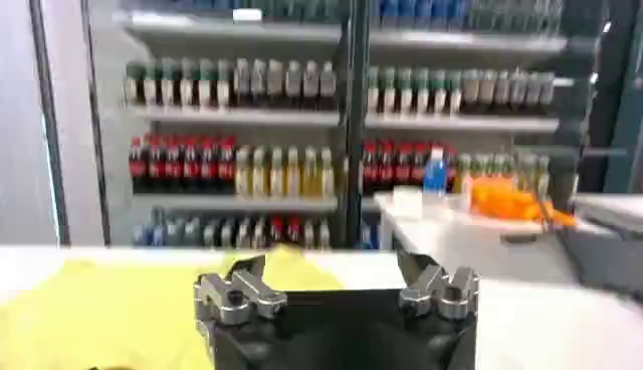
If you measured straight from the shirt at pixel [100, 313] to pixel [476, 41] with a ruler, what would you get?
A. 1.53 m
B. 0.70 m
C. 2.25 m
D. 1.04 m
=> A
Tell me if pixel [58, 267] is farther away than the shirt at pixel [100, 313].
A. Yes
B. No
=> A
If I'm looking through this camera, how far away is pixel [32, 232]?
A. 2.07 m
B. 4.35 m
=> A
Which one is more distant from the lens: pixel [391, 163] or pixel [412, 90]?
A. pixel [391, 163]
B. pixel [412, 90]
=> B
